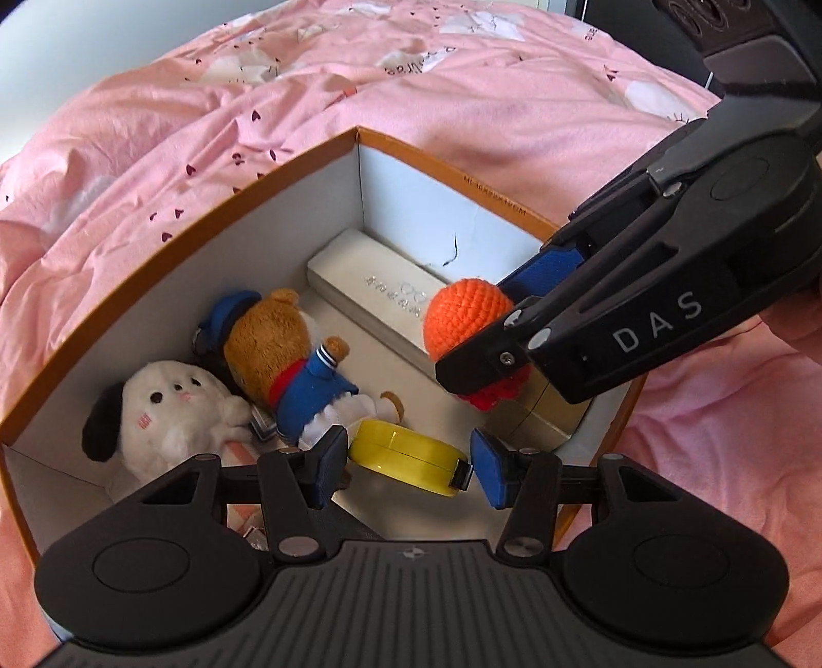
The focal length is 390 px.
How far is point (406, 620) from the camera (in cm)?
4.4
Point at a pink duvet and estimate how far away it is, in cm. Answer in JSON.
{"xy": [532, 100], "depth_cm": 25.4}
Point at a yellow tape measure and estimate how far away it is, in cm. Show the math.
Pixel: (417, 460)
Edges: (355, 437), (469, 479)
Size in pixels = √((469 − 355)² + (479 − 437)²) = 121 px
Actual size ≈ 4.8 cm
Distance = focal length × actual size ÷ size in pixels = 390 × 4.8 ÷ 121 = 15.5 cm
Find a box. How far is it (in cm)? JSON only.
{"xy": [366, 182], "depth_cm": 23.8}
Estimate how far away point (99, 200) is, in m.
0.303
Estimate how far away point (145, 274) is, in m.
0.151
